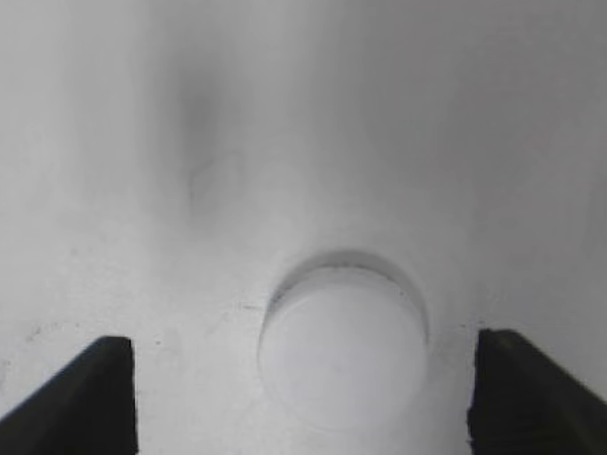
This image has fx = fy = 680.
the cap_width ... 0.040 meters
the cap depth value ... 0.163 meters
